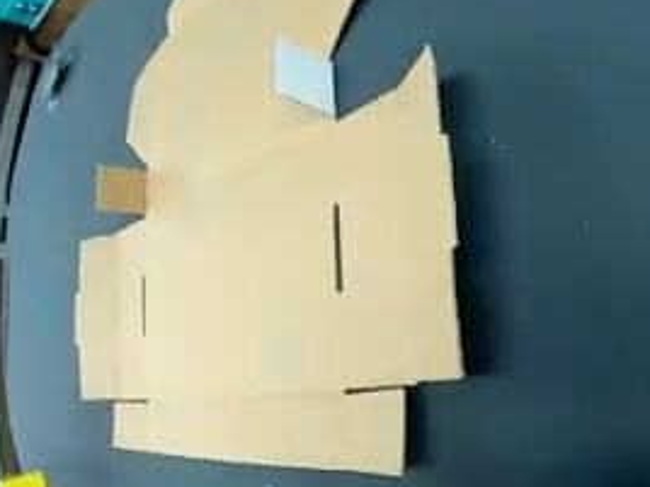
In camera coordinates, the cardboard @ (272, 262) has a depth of 28.1cm.
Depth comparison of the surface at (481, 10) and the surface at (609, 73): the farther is the surface at (481, 10).
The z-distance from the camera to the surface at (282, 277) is 27.4cm.
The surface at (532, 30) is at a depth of 20.4cm.
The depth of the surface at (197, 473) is 30.6cm.
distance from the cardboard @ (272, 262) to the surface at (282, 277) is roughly 1.2cm
